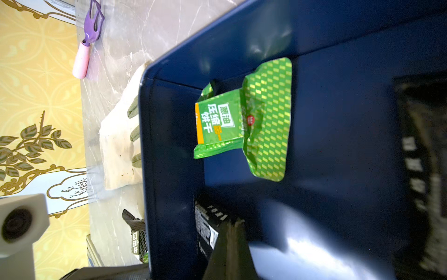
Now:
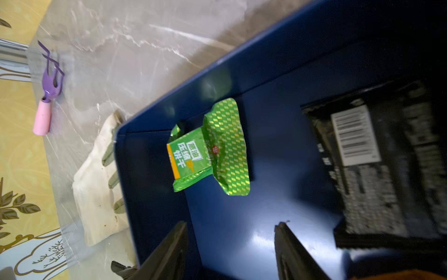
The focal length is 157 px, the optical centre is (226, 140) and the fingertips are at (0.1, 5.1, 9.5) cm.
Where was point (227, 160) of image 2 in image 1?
[261, 136]
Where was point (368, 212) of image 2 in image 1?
out of view
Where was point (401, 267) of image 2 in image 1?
out of view
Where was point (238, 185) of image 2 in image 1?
[269, 168]
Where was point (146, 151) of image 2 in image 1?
[171, 107]
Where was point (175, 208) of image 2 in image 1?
[191, 176]
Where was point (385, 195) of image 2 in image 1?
out of view
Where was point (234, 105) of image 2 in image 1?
[287, 68]
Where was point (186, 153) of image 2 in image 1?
[215, 117]
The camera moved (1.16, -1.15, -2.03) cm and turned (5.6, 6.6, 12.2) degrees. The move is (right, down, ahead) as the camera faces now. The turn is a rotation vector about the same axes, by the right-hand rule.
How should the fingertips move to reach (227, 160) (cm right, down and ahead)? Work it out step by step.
Match in image 1: (261, 136)
Lens distortion: small
Without the rotation = (261, 136) rotated by (-5.6, -6.6, -12.2) degrees = (243, 146)
Shift in x = 243 − 227 = 16 px
Pixels from centre = 243 − 226 = 17 px
Depth = (focal length × move right − pixels from centre × move ahead) / shift = (157 × 1.16 − 17 × (-2.03)) / 16 = (182.12 − (-34.51)) / 16 = 216.63 / 16 = 13.5 cm
Right of the camera = (x − centre x) × depth / focal length = (227 − 226) × 13.5 / 157 = 0.1 cm
Down from the camera = (y − centre y) × depth / focal length = (160 − 140) × 13.5 / 157 = 1.7 cm
From the fingertips = (right, down, depth) − fingertips = (0.1, 1.7, 13.5) − (0.1, 5.1, 9.5) = (0.0, -3.4, 4.0) cm
Is that point where the fingertips would close? no
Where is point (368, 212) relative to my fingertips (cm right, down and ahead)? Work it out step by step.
Match in image 1: out of view, so can't triangulate
Estimated depth ≈ 8.0 cm
Right of the camera ≈ 7.3 cm
Down from the camera ≈ 3.4 cm
From the fingertips = (right, down, depth) − fingertips = (7.3, 3.4, 8.0) − (0.1, 5.1, 9.5) = (7.2, -1.7, -1.5) cm
Is that point where the fingertips would close? no
